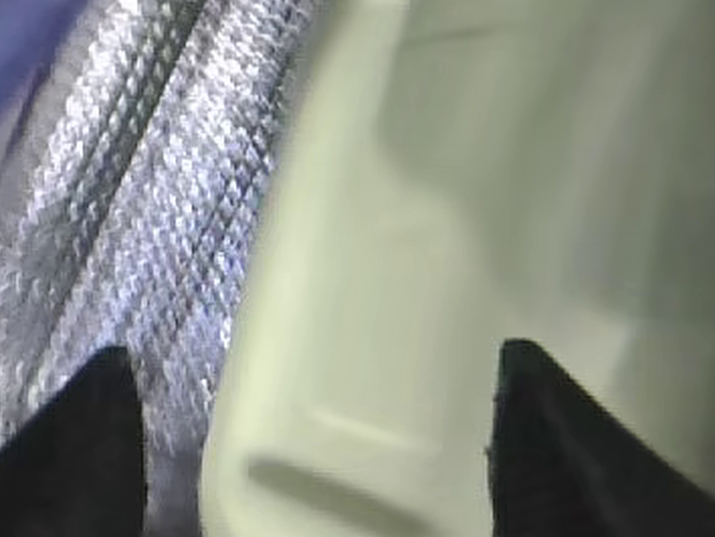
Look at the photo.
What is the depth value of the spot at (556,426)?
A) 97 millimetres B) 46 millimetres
A)
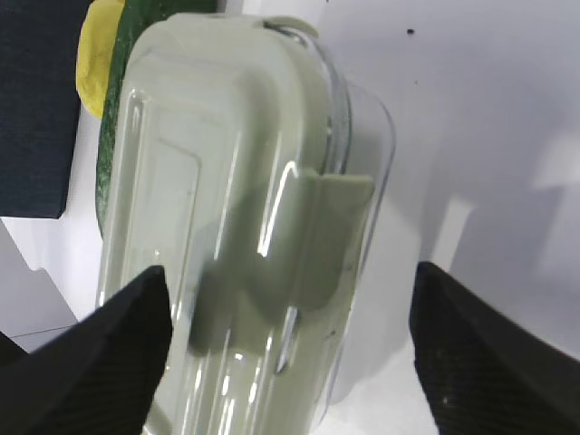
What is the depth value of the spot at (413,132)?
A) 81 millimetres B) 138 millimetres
B)
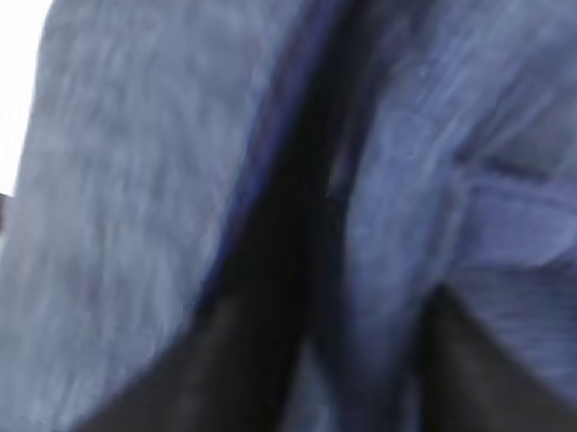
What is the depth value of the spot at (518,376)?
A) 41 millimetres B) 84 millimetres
B)
